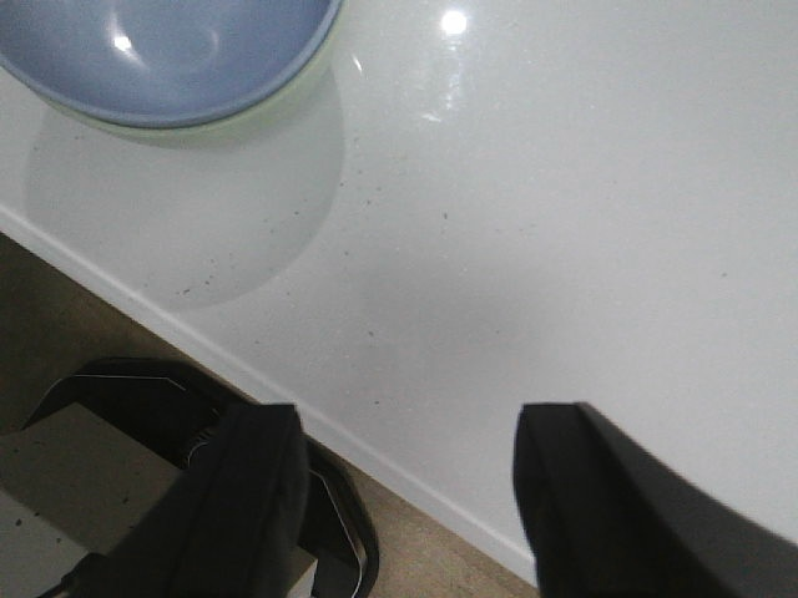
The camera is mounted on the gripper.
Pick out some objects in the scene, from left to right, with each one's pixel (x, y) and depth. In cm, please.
- blue bowl: [145, 64], 28.3 cm
- black and gray chair: [252, 488], 8.6 cm

